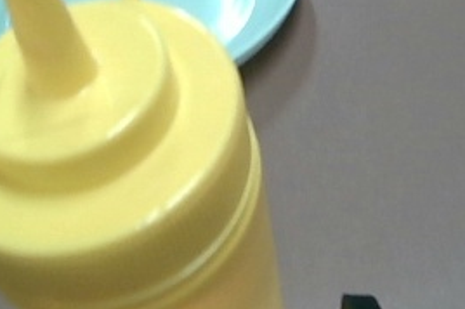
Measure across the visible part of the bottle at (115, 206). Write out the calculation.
Physical span ≈ 5.5 cm
Opposite edges: (8, 299), (241, 100)
Span in the image = √((241 - 8)² + (299 - 100)²) = 306 px
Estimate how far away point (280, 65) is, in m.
0.35
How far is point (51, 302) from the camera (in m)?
0.12
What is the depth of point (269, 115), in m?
0.33
